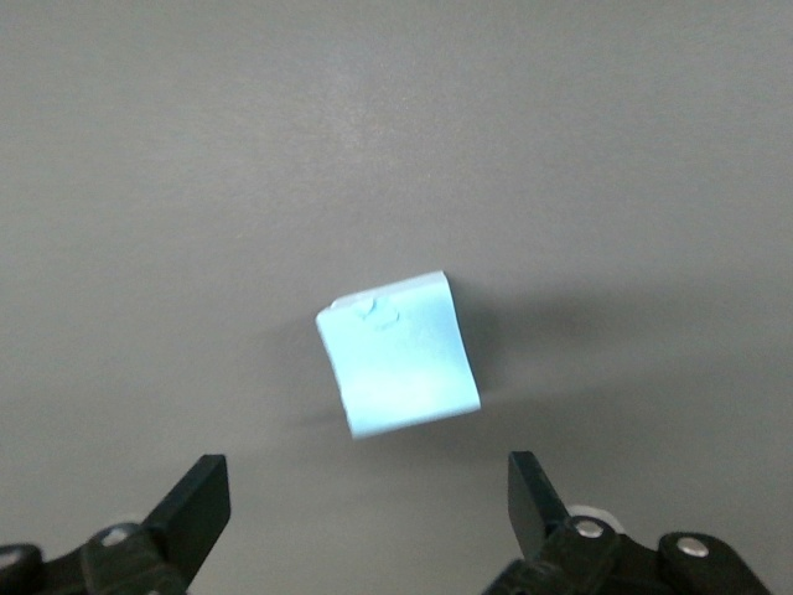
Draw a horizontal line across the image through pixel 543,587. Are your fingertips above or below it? above
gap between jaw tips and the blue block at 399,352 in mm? 65 mm
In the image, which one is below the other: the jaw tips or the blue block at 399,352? the jaw tips
